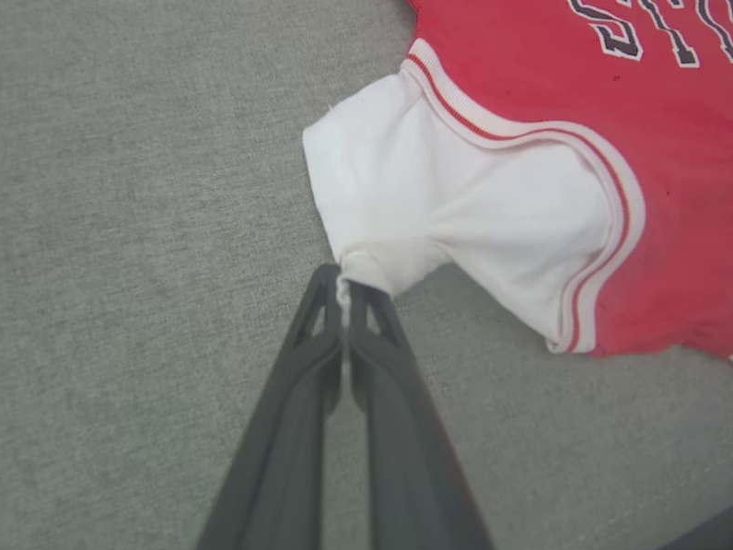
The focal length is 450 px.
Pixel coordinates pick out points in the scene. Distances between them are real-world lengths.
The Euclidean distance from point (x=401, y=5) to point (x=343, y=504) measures 21.5 cm.
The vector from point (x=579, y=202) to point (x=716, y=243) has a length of 8.4 cm.
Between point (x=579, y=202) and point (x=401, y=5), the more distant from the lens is point (x=401, y=5).
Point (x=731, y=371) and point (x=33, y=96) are 29.2 cm apart.
